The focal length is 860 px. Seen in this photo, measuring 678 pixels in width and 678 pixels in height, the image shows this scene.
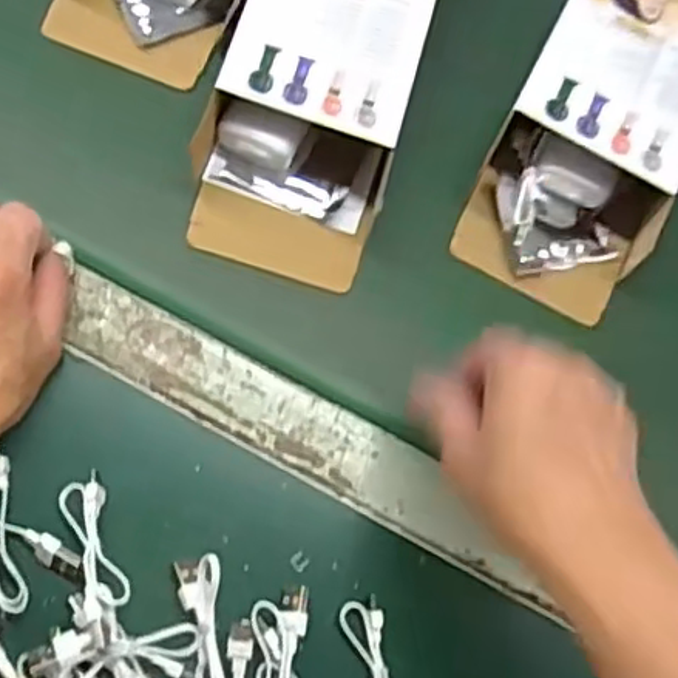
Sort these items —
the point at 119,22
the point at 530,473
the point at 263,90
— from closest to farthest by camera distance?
1. the point at 530,473
2. the point at 263,90
3. the point at 119,22

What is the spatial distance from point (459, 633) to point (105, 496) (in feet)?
0.588

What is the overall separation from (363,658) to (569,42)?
0.345 meters

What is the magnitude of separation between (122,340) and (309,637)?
0.171 m

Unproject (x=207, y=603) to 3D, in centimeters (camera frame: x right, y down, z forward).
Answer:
(-5.9, 11.9, 38.2)

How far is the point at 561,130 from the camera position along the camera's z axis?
0.474 m

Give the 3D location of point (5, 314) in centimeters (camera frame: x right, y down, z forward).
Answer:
(-14.6, -1.1, 36.6)

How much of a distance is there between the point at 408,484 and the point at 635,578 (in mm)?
147

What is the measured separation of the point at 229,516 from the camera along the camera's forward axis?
408 millimetres

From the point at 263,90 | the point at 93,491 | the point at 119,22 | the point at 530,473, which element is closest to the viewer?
the point at 530,473

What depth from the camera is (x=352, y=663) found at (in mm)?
400

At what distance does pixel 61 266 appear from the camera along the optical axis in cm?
41.9

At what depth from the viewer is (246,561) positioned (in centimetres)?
40.4

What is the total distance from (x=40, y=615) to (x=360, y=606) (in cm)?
14.6

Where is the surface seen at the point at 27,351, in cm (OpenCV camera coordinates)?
(-14.1, 0.6, 37.7)

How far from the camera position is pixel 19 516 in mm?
380

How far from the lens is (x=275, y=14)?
17.86 inches

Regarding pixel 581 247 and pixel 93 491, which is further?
pixel 581 247

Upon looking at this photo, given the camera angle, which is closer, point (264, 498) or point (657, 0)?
point (264, 498)

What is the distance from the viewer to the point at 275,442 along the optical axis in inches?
16.95

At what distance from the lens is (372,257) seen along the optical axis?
0.481m

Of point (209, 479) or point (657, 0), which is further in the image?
point (657, 0)

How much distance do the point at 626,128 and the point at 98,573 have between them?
0.355 metres
